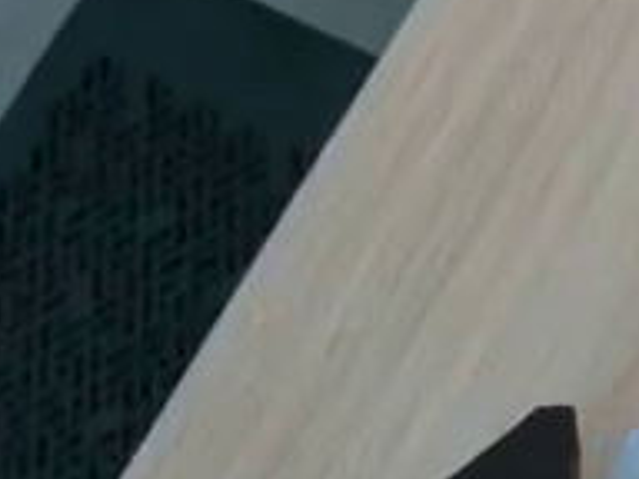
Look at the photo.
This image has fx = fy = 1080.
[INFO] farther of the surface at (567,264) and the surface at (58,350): The surface at (58,350).
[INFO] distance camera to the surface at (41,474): 544 mm.
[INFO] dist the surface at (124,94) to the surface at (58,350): 131 mm.
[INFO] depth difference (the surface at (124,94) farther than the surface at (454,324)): 428 mm.
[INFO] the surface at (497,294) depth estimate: 157 mm.
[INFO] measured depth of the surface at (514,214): 159 mm.
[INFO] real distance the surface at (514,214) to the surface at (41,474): 428 mm.
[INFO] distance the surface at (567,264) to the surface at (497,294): 11 mm.
